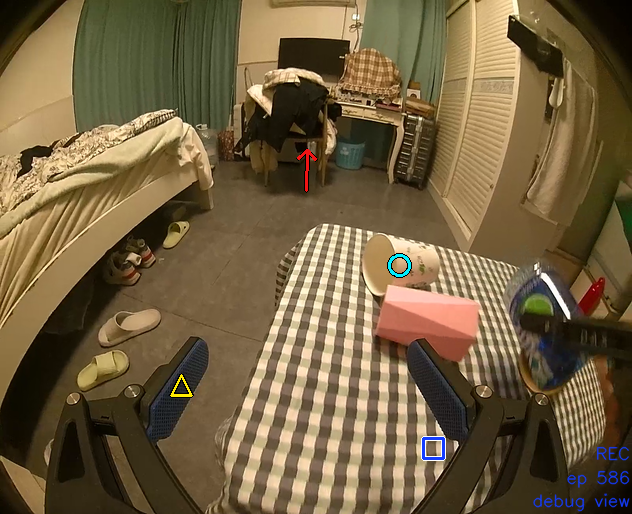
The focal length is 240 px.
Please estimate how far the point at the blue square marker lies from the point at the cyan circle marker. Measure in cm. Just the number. 18.5
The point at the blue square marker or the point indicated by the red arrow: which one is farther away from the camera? point indicated by the red arrow
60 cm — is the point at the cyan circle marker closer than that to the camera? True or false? True.
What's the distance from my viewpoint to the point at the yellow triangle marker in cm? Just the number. 7.7
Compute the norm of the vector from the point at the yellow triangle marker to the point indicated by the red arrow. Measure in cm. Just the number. 240.9
